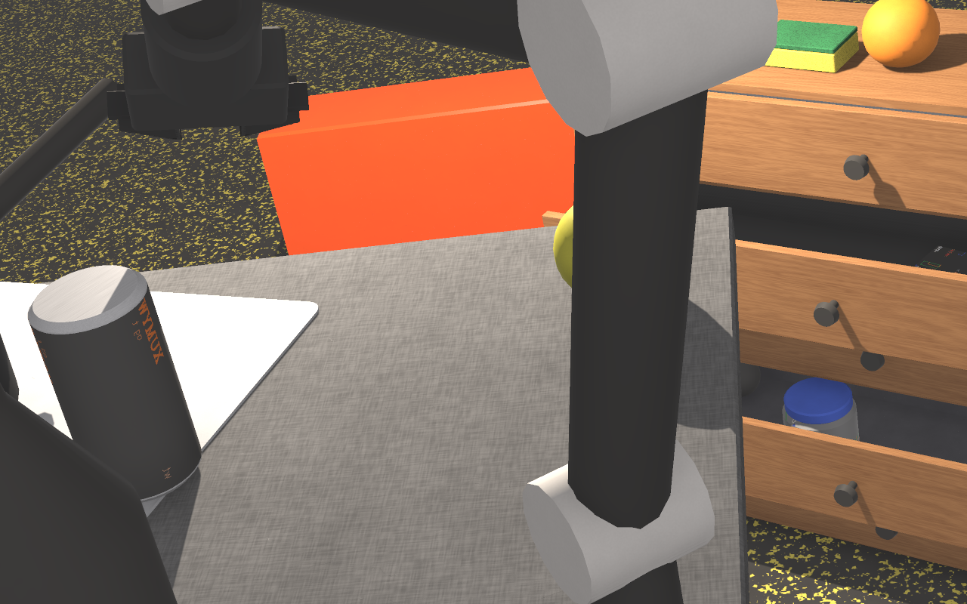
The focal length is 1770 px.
Is it the case that the surface at (579, 183) is closer to the camera than the surface at (128, 279)? Return JSON.
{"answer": true}

Work out how far the can @ (116, 376) is from the camera's viewpoint. (Unit: centimetres) Return JSON.
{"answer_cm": 94.9}

Measure the surface at (868, 516) to the surface at (530, 46), straight line. (Unit: centimetres) Return JSON.
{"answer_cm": 161.7}

Please estimate how far the surface at (193, 406) lies from the can @ (116, 376). (Unit: centimetres) Return JSON.
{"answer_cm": 12.6}

Is the surface at (310, 345) less than 60 centimetres from the camera? Return JSON.
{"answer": false}

Which is the closer of the two, the surface at (193, 406) or the surface at (868, 516)? Return JSON.
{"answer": "surface at (193, 406)"}

